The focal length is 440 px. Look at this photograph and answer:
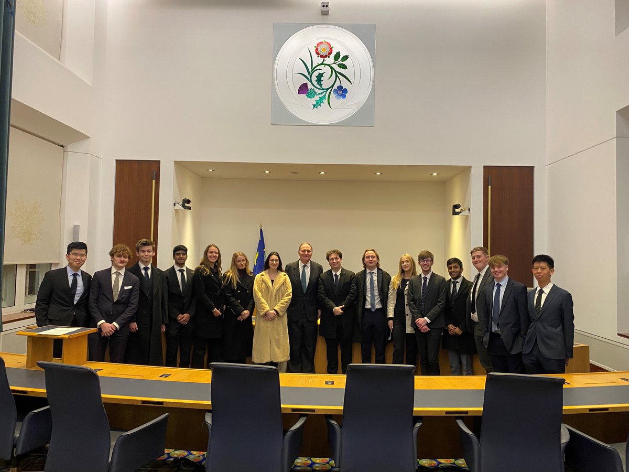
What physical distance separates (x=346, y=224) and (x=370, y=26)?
317 cm

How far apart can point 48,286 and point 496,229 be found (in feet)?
18.3

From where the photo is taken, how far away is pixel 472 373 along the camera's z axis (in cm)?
473

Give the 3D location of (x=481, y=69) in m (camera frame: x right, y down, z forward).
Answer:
(2.42, -2.40, 6.38)

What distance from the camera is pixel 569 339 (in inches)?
135

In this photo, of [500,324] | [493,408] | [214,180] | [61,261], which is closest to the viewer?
[493,408]

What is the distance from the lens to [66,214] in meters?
6.02

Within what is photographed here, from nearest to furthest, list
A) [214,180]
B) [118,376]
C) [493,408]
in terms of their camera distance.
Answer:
[493,408] → [118,376] → [214,180]

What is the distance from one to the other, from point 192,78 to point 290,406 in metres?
5.40

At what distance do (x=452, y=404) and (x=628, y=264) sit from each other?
327 cm

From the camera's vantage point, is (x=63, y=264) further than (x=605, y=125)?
Yes

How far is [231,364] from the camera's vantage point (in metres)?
2.27

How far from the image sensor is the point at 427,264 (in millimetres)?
4754

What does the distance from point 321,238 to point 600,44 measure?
4.75 m

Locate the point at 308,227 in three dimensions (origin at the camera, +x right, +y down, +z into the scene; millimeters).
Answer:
(-98, -154, 7844)

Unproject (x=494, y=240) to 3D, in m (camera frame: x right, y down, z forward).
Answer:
(2.57, 0.06, 6.30)

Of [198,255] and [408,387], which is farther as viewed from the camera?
[198,255]

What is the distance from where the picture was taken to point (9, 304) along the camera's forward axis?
17.4ft

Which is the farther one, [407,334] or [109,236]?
[109,236]

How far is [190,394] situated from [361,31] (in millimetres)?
5595

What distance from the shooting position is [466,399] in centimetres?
271

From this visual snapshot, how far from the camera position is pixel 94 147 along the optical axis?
627cm

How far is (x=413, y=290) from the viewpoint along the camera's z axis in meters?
4.79
